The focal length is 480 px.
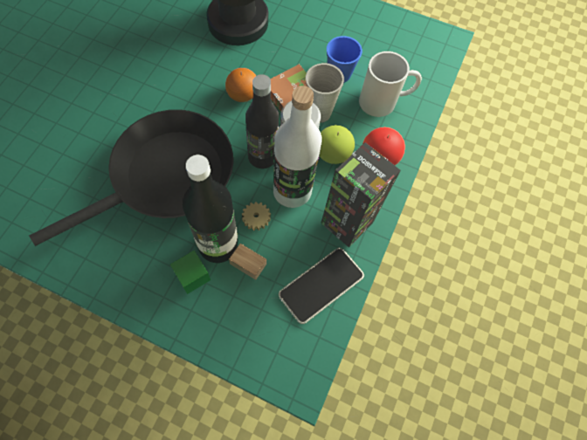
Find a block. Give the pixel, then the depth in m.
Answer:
(247, 261), 0.866 m

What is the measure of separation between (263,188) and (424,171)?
3.107 feet

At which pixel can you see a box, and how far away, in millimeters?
(358, 193), 738 millimeters

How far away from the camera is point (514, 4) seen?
2.076 meters

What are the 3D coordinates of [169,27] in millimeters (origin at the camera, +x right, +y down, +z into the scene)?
(-289, -447, 1107)

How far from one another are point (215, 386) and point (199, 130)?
80.5 centimetres

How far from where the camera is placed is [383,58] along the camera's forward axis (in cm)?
98.1

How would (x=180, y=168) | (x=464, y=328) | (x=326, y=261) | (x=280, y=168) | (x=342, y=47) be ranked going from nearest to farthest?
(x=280, y=168), (x=326, y=261), (x=180, y=168), (x=342, y=47), (x=464, y=328)

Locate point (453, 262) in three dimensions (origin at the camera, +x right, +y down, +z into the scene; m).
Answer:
(0.522, 0.138, 1.611)

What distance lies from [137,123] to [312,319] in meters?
0.514

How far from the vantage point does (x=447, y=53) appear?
111.3cm

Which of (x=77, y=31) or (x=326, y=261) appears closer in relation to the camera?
(x=326, y=261)

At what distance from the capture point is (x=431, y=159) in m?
1.761

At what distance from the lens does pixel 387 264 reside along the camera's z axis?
1595 mm

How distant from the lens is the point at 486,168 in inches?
69.16

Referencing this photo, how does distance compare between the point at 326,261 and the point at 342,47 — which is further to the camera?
the point at 342,47

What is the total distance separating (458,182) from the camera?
68.11 inches

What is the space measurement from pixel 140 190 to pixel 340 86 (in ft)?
1.433

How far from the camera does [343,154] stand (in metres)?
0.937

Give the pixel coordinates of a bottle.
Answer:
[296, 152]
